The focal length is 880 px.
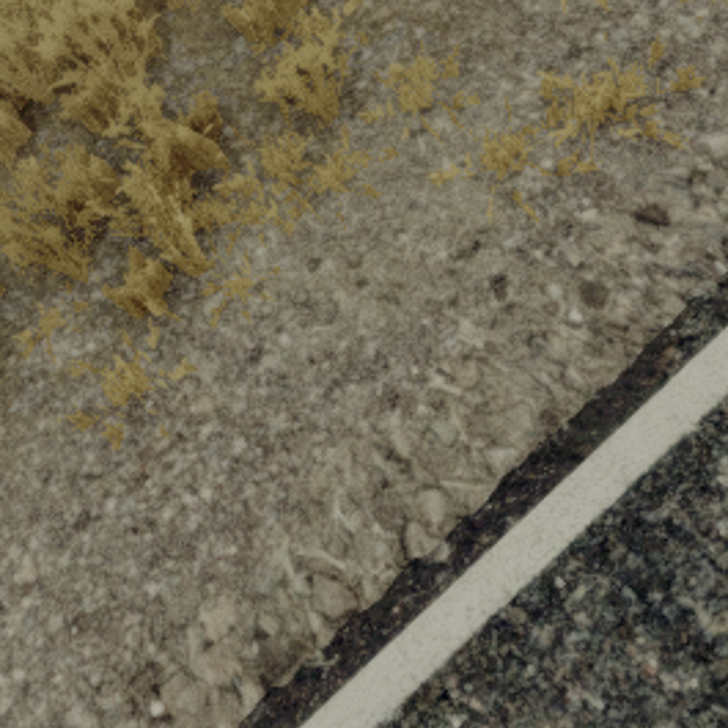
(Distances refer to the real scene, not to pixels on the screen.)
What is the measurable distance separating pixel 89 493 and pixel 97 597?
1.46 ft

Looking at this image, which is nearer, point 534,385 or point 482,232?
point 534,385

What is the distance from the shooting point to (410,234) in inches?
151

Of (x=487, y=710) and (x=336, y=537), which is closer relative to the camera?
(x=487, y=710)

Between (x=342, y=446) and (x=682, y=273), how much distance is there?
1.46 metres

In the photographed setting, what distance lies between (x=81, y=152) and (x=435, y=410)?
2.30 meters

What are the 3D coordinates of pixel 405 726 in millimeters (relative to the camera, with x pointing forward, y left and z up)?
(2901, -121, -1127)

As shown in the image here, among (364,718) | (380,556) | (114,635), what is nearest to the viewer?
(364,718)

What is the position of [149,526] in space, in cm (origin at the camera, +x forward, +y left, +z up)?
(363, 88, -65)

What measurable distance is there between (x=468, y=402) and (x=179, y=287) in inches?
59.5

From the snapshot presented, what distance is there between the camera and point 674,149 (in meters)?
3.62

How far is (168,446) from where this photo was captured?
375cm

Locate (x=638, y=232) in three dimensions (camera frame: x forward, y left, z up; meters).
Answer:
(3.51, -1.08, 0.54)

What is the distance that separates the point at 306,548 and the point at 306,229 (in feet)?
4.74

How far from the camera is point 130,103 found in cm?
416

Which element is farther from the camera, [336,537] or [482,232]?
[482,232]

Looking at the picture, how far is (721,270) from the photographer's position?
332cm

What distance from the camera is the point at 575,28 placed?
4013mm

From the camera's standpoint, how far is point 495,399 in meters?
3.40

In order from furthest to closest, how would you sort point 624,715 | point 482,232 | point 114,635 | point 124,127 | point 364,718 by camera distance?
point 124,127 → point 482,232 → point 114,635 → point 364,718 → point 624,715

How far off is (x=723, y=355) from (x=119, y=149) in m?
3.15

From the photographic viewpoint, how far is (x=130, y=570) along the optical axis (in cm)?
357

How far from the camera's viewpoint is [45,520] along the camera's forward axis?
3.78 metres
